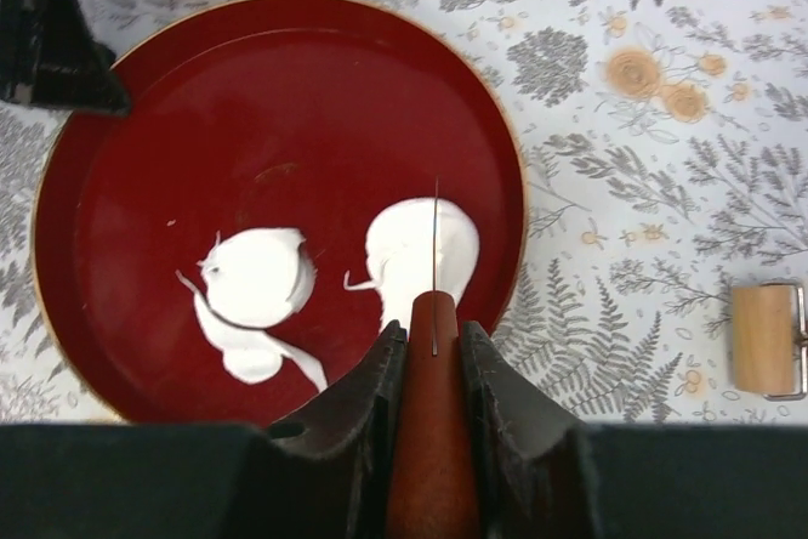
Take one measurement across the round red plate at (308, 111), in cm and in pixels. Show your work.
Actual span ≈ 30.0 cm
Edges: (41, 300), (497, 107)
Apparent span = √((497 − 41)² + (300 − 107)²) = 495 px
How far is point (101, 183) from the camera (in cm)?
34.7
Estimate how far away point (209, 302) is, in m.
0.325
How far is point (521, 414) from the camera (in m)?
0.082
